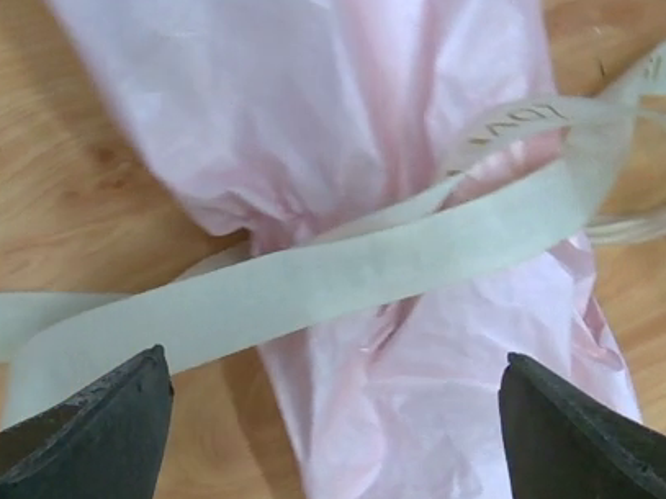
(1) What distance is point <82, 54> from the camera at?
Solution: 20.6 centimeters
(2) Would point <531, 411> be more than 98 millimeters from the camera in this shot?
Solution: yes
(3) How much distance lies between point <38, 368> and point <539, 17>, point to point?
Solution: 19.7 centimeters
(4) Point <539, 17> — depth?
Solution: 23.6 centimeters
